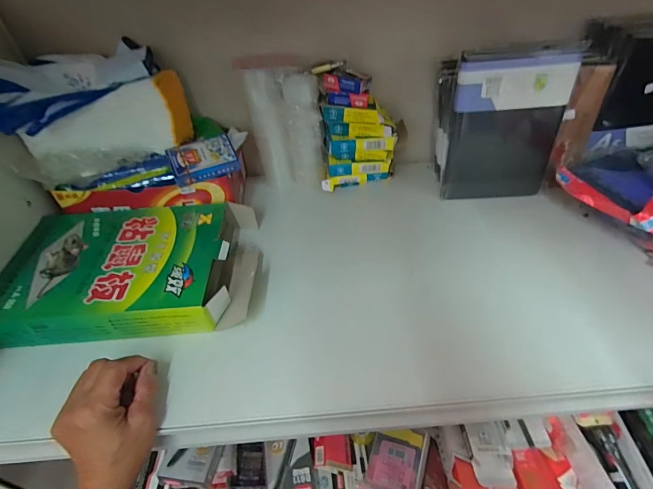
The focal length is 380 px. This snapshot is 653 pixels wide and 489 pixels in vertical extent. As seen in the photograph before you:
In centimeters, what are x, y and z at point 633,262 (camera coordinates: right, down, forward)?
(39.4, 2.3, 48.9)

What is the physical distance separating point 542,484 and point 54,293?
2.719ft

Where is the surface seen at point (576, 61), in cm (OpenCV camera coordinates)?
(31.6, -23.3, 48.2)

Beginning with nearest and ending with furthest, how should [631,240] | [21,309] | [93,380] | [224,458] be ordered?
1. [93,380]
2. [21,309]
3. [631,240]
4. [224,458]

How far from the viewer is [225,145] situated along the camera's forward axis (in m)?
0.550

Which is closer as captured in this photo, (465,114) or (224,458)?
(465,114)

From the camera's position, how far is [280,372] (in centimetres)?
47.0

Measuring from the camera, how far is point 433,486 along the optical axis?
70.8cm

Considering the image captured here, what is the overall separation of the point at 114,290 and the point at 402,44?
1.720 ft

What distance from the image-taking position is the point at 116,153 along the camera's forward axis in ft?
1.743

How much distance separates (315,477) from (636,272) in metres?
0.604

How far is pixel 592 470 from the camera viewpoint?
2.245ft

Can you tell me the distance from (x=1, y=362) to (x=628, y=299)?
72.9 cm

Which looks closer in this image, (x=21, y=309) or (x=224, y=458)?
(x=21, y=309)

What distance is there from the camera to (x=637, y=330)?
0.427 metres

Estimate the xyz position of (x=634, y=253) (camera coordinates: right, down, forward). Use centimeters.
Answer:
(40.2, 1.1, 49.7)

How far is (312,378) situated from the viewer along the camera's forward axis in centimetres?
47.6

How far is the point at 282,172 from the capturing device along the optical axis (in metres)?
0.654

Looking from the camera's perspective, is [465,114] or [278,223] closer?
[465,114]

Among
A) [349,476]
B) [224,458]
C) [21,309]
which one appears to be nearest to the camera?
[21,309]

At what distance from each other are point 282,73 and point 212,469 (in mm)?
628

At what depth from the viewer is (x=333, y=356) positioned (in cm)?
49.0

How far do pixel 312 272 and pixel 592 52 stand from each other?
0.492 metres
